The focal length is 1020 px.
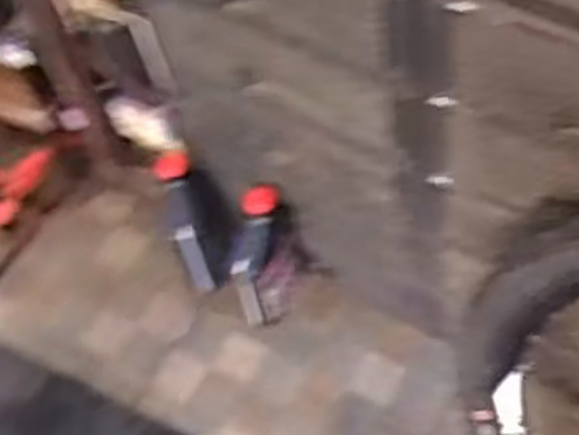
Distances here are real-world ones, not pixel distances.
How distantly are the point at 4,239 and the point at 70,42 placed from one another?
0.362 m

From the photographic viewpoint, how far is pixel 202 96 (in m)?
1.229

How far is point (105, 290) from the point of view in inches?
64.27

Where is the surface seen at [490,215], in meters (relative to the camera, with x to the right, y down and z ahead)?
(0.226, -0.002, 1.149)

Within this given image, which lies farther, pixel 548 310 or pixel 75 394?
pixel 75 394

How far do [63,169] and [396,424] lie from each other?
0.665 metres

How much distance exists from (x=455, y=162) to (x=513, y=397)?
0.297 m

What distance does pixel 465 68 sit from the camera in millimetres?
934

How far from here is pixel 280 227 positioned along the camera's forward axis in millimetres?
1425

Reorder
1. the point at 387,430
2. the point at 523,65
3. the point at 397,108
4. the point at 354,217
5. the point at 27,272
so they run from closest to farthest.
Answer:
the point at 523,65 < the point at 397,108 < the point at 354,217 < the point at 387,430 < the point at 27,272

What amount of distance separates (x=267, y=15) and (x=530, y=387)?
0.685 m

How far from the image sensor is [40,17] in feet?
4.507

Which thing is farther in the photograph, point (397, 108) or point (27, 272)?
point (27, 272)

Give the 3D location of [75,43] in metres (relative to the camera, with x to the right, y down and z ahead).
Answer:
(-0.301, -0.244, 1.422)

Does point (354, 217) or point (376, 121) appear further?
point (354, 217)

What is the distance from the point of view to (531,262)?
3.335 ft

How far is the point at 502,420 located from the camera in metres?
1.211

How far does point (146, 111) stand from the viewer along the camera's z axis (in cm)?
155.6

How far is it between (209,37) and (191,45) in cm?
3.2

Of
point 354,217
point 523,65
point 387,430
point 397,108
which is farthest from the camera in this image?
point 387,430

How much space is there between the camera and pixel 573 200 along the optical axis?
1.034m

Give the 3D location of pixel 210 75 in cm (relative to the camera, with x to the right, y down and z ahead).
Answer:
(-9.1, -16.5, 117.7)

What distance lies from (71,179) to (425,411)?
0.687m
